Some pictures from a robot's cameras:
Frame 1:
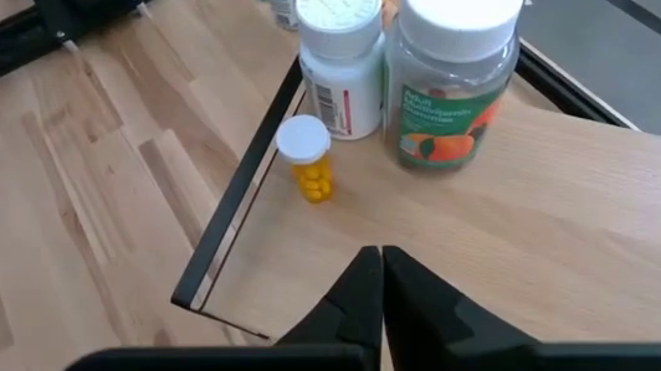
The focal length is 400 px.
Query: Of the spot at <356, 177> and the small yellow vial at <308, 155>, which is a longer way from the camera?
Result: The spot at <356, 177> is deeper.
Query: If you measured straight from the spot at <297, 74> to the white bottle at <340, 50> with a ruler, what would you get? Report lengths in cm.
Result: About 6.3 centimetres.
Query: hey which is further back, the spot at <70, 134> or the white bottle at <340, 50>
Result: That would be the spot at <70, 134>.
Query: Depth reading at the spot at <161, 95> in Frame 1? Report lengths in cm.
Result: Somewhere near 51.1 centimetres.
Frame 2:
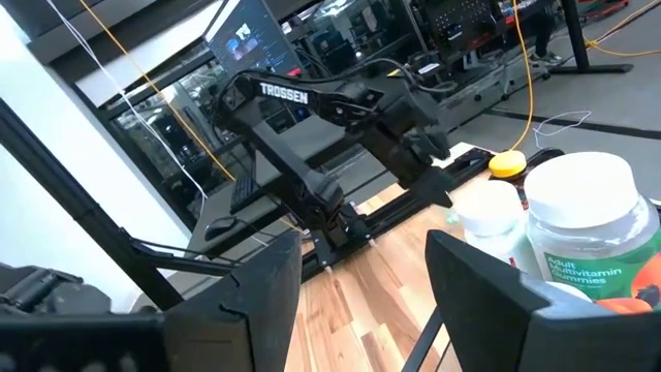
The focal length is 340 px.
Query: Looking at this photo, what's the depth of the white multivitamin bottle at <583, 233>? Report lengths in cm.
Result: 17.6 centimetres, roughly.
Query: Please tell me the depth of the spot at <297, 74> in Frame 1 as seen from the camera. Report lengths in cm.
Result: 26.1 centimetres.
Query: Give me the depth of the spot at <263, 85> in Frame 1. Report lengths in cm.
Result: The spot at <263, 85> in Frame 1 sits about 50.0 centimetres away.
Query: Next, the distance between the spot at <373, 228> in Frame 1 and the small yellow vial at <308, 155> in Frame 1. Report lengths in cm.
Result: About 7.1 centimetres.
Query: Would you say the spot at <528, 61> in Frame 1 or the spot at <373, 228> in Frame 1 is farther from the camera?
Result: The more distant is the spot at <528, 61> in Frame 1.
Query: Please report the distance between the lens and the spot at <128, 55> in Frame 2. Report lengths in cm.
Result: Looks like 318.1 centimetres.
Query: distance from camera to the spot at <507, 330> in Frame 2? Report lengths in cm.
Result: It's 6.4 centimetres away.
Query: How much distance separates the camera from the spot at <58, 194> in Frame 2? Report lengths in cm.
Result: 58.0 centimetres.
